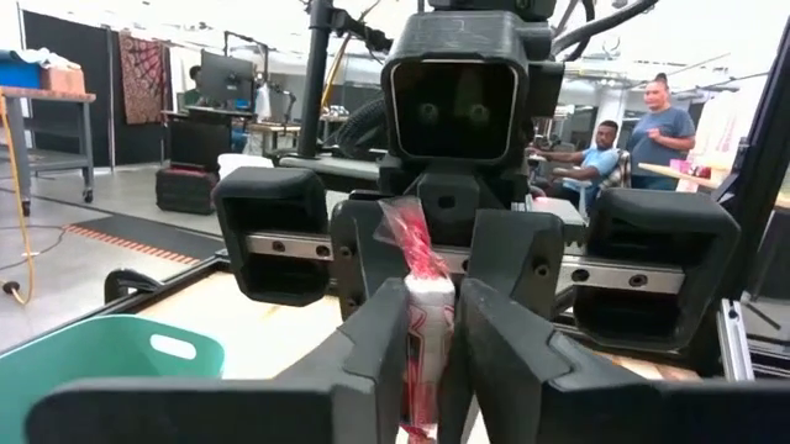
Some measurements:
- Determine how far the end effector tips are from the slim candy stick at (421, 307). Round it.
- 1 cm
